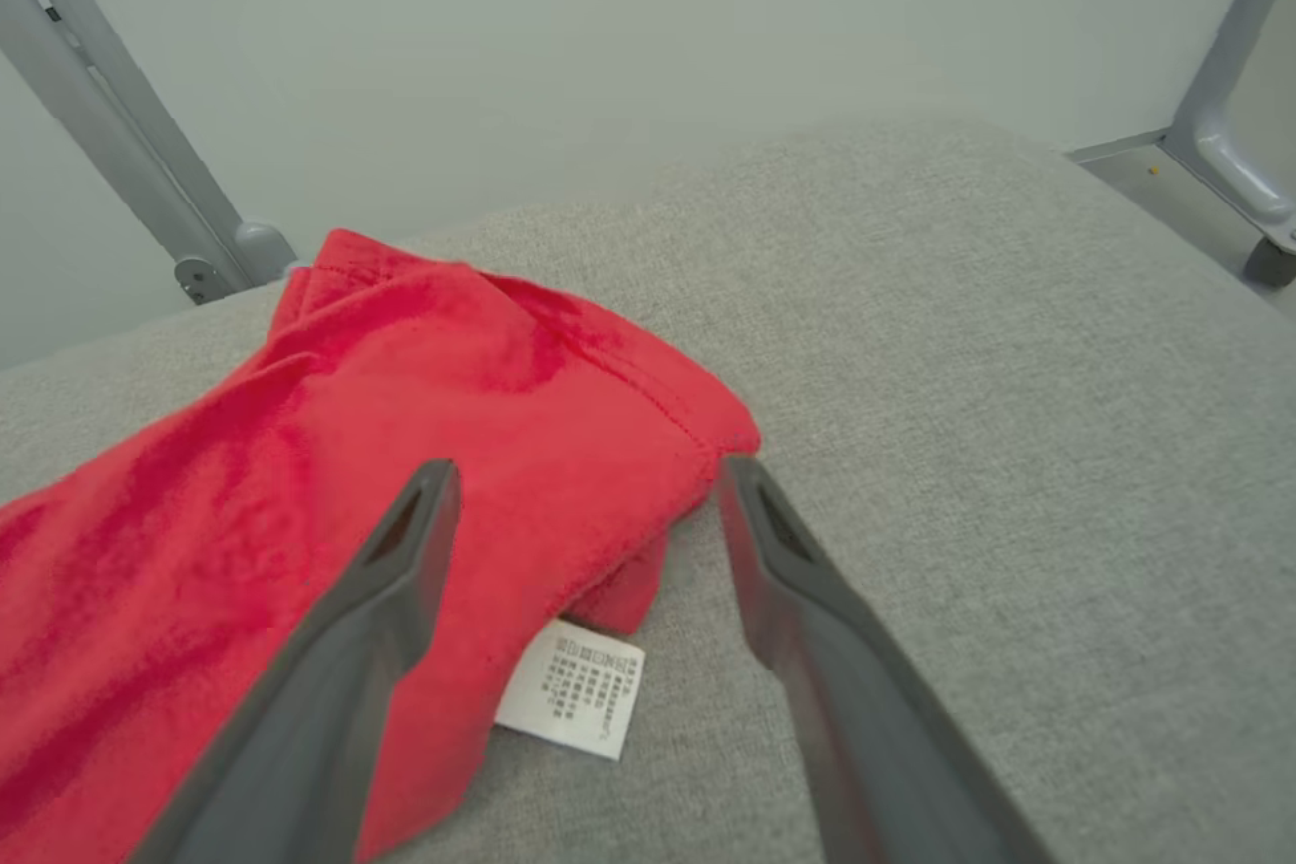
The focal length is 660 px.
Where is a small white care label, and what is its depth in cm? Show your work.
Position in the image: (571, 685)
Opposite edges: (555, 744), (590, 631)
Apparent span = sqrt((590 - 555)^2 + (744 - 631)^2) = 118 px
Actual span: about 2.7 cm
Depth = focal length * actual span / apparent span = 660 * 2.7 / 118 = 15.1 cm
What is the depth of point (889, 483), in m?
0.181
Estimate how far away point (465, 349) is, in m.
0.213
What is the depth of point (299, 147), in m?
0.543
